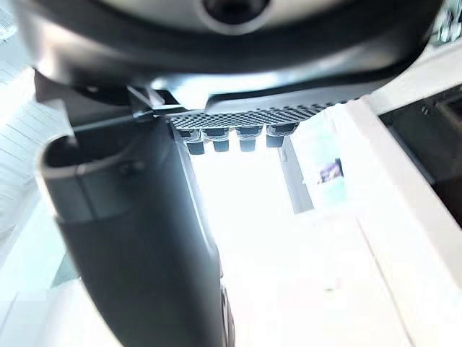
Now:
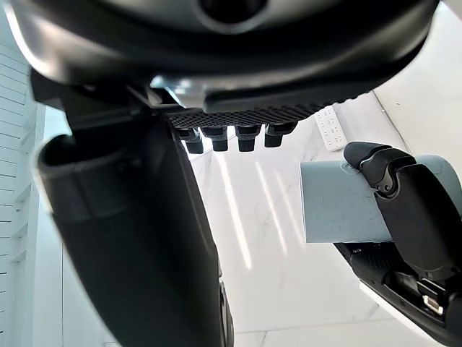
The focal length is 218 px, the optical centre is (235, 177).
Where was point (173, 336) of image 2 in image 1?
on the gripper
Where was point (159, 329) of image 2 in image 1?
on the gripper
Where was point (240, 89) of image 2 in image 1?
on the gripper
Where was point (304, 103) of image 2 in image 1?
on the gripper
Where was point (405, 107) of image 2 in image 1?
[383, 261]
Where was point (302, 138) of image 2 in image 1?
[283, 259]
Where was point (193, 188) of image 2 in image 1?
on the gripper
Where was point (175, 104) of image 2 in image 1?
on the gripper
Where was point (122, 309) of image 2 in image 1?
on the gripper
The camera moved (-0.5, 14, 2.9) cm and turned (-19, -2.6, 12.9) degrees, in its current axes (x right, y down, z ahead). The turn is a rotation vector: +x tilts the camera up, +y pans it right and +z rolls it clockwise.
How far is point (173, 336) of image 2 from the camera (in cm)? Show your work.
Match in image 1: it moves with the camera, so can't triangulate
Depth by eye ≈ 6.3 cm
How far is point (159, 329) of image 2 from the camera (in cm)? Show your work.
Match in image 1: it moves with the camera, so can't triangulate
Depth by eye ≈ 6.1 cm
